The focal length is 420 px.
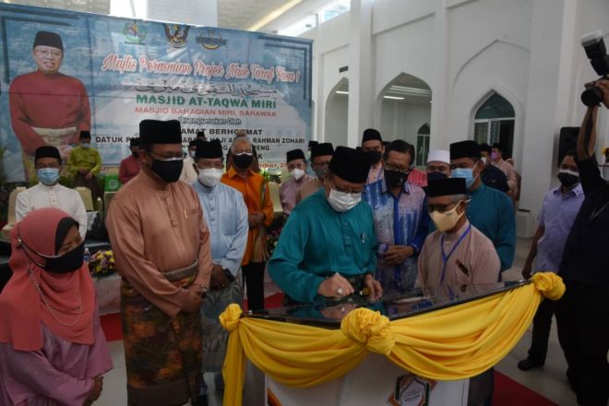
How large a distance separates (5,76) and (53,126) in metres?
0.93

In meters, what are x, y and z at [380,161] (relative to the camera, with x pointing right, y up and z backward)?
(0.64, 0.35, -3.55)

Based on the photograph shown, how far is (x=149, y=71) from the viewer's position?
723cm

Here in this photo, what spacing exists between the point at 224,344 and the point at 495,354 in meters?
1.58

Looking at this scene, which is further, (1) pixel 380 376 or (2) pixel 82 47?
(2) pixel 82 47

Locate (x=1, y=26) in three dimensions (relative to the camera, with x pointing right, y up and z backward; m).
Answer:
(-4.48, 2.61, -6.21)

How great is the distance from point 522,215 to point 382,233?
5.97 metres

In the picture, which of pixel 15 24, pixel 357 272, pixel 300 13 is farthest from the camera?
pixel 300 13

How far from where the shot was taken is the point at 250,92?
7.91 meters

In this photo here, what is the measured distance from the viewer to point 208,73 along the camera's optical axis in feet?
24.9

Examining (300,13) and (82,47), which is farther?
(300,13)

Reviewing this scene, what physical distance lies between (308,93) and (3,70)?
503 cm

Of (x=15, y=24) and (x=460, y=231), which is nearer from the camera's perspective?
(x=460, y=231)

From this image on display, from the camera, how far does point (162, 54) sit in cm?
727

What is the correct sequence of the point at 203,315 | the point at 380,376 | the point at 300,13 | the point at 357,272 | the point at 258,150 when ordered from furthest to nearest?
1. the point at 300,13
2. the point at 258,150
3. the point at 203,315
4. the point at 357,272
5. the point at 380,376

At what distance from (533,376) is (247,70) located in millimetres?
6619

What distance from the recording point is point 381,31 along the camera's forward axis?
37.5 ft

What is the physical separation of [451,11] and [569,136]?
165 inches

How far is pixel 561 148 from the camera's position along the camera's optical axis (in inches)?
267

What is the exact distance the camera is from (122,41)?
22.8 feet

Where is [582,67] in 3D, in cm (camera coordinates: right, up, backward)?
(458, 223, -693)

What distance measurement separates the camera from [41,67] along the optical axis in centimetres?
652

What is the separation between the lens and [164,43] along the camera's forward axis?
23.8 feet
